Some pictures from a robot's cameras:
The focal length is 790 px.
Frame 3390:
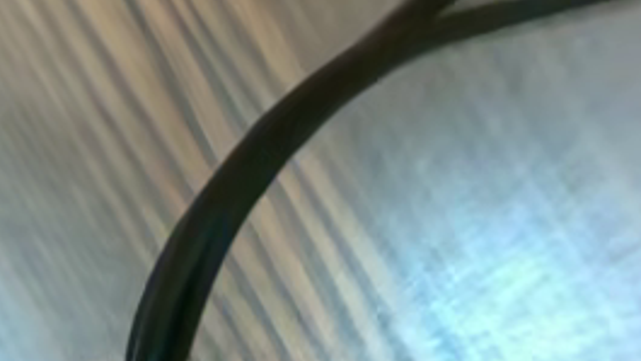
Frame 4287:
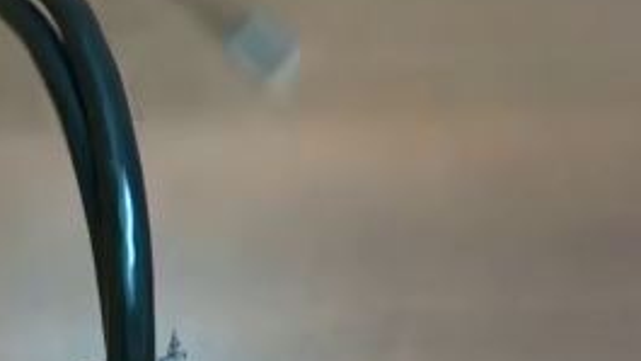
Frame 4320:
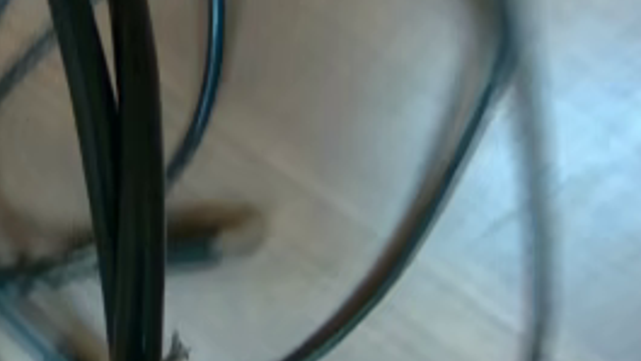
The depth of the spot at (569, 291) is 0.25 m.
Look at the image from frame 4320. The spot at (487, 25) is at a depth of 0.24 m.
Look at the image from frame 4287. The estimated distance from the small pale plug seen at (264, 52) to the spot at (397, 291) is 0.16 m.
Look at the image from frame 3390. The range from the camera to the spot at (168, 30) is 0.15 m.
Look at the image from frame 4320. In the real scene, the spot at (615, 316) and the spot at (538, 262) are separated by 0.03 m, point to point.
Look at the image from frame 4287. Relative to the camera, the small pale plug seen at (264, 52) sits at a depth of 0.46 m.
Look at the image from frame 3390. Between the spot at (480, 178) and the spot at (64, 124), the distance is 0.08 m.
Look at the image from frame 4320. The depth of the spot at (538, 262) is 0.25 m.
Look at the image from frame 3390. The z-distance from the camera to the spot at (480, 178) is 0.16 m.
